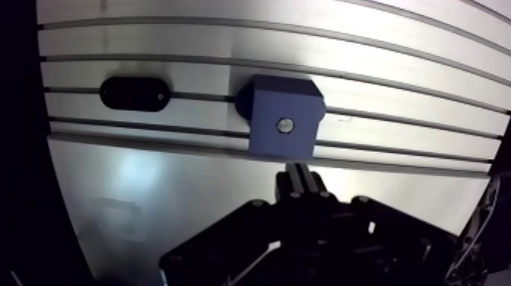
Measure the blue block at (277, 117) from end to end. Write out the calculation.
True size ≈ 9.7 cm
Endpoints: (273, 156), (282, 77)
Size in pixels = √((282 - 273)² + (156 - 77)²) = 80 px
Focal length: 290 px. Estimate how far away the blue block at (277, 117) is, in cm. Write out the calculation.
Distance from the camera = focal length × true size / size in pixels = 290 × 9.7 / 80 = 35.2 cm
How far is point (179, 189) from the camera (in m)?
0.434
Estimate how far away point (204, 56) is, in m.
0.358
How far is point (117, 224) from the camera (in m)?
0.479
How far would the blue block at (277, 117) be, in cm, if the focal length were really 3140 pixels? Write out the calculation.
Distance from the camera = focal length × true size / size in pixels = 3140 × 9.7 / 80 = 380.7 cm
